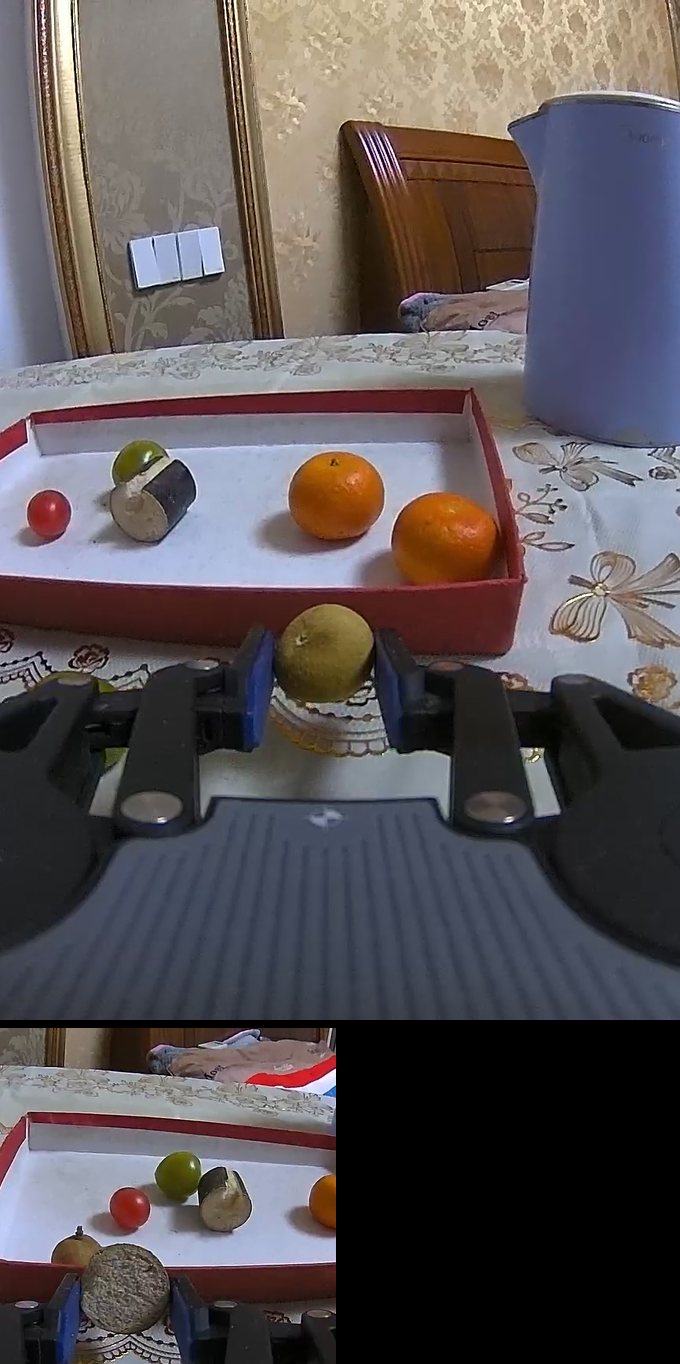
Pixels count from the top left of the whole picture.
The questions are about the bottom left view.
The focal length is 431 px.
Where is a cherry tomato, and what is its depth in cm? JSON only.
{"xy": [130, 1209], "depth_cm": 27.3}
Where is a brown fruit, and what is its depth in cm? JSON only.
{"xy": [73, 1250], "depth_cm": 21.7}
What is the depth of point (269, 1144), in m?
0.391
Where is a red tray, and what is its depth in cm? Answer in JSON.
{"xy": [244, 1287], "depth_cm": 21.4}
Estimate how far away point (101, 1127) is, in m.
0.367
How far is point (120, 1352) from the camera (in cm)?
19.2
